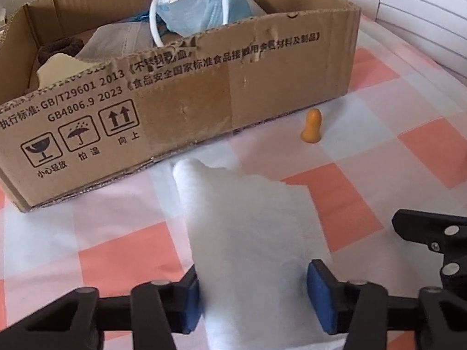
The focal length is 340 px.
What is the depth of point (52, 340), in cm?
6.1
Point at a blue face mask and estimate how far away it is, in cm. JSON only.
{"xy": [209, 6], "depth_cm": 18.2}
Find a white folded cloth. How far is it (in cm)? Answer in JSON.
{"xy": [246, 227], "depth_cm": 14.5}
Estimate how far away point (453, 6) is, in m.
0.32
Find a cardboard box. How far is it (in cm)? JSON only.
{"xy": [180, 115], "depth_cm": 19.5}
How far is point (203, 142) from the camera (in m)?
0.22
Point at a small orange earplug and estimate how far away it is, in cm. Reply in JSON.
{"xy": [311, 126], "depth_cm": 22.0}
